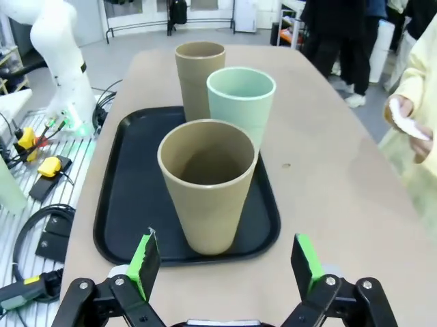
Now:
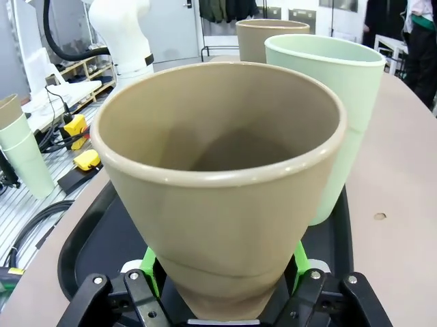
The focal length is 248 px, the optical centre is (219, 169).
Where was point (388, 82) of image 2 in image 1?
[291, 57]
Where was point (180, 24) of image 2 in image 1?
[84, 10]
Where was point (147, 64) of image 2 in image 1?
[83, 71]
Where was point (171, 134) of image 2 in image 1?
[180, 149]
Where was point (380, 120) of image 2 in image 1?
[281, 96]
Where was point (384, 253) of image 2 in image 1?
[292, 187]
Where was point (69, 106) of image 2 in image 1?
[11, 120]
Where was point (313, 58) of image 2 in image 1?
[237, 99]
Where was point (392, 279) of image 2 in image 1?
[301, 200]
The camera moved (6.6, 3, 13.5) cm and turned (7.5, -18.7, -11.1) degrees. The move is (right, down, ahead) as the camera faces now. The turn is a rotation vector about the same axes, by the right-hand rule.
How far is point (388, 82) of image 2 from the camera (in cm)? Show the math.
In image 1: (291, 57)
Lens distortion: too large to triangulate
Estimated depth ~ 51.7 cm
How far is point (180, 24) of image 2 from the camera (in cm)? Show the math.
In image 1: (84, 10)
Lens distortion: too large to triangulate
Estimated depth ~ 346.0 cm
